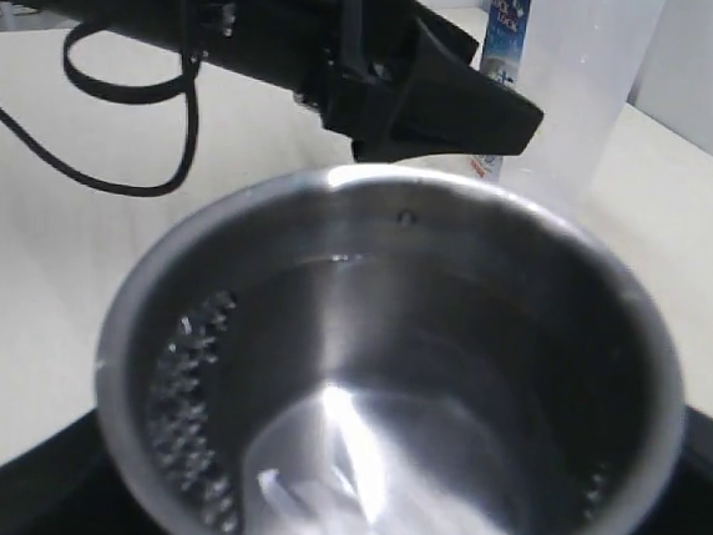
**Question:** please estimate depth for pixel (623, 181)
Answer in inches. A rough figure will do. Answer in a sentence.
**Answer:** Pixel (623, 181) is at a depth of 16 in.

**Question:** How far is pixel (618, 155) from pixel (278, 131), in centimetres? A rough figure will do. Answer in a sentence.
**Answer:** The distance separating pixel (618, 155) and pixel (278, 131) is roughly 23 cm.

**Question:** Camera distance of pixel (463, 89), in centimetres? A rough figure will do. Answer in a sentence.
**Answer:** Measured from the camera, pixel (463, 89) is 24 cm away.

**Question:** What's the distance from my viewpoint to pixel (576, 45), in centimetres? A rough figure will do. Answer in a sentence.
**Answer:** The camera sees pixel (576, 45) at a depth of 28 cm.

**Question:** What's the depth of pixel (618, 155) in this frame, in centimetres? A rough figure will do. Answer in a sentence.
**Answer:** From the viewpoint of this photo, pixel (618, 155) is 43 cm away.

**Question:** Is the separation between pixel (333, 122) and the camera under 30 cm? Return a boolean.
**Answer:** True

